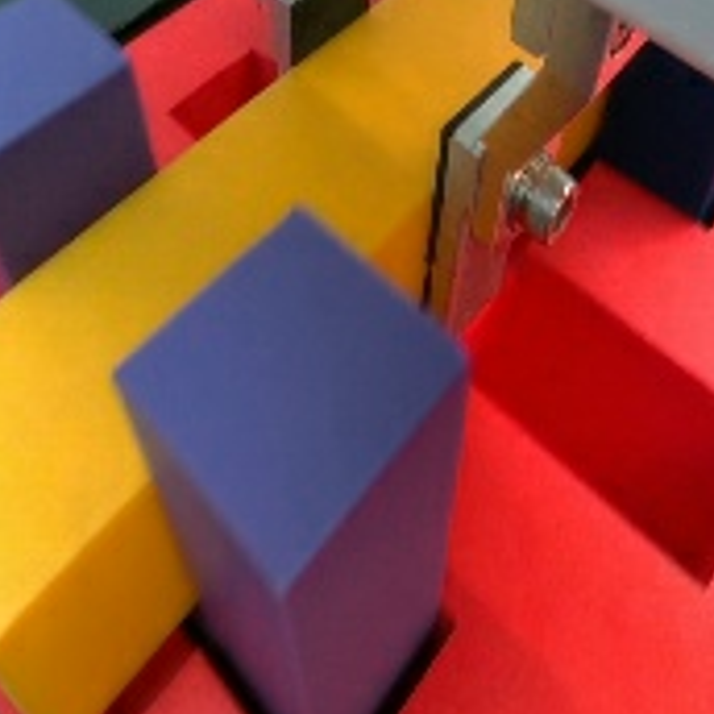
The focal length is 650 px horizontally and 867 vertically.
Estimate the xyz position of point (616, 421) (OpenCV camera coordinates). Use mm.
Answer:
(65, 12, 163)

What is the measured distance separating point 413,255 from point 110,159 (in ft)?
0.180

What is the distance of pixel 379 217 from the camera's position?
0.366ft

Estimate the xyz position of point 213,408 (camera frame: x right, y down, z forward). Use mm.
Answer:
(-15, 4, 70)

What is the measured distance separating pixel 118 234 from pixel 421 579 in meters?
0.065

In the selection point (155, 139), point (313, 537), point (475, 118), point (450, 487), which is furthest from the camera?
point (155, 139)

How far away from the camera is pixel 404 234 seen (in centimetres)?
11.4

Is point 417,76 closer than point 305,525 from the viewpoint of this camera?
No

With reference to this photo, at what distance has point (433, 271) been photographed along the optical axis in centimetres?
12.6

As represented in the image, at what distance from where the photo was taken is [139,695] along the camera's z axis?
0.393 feet

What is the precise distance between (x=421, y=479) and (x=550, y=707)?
0.053 m

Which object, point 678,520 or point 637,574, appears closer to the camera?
point 637,574

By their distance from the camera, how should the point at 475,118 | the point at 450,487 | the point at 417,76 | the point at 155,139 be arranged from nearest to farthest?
1. the point at 450,487
2. the point at 475,118
3. the point at 417,76
4. the point at 155,139

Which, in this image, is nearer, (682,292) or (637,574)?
(637,574)

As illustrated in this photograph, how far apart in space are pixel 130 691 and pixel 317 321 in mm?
78

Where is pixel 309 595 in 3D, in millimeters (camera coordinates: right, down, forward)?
(-5, 18, 64)

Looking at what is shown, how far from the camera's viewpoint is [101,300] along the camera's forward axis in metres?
0.101

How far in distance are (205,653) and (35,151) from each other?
73mm

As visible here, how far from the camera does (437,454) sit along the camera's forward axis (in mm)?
77

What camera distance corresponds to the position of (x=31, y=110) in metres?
0.100

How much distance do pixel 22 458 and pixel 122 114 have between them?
0.047 m

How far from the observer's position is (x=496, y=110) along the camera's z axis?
10.8 centimetres

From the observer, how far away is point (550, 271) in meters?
0.158
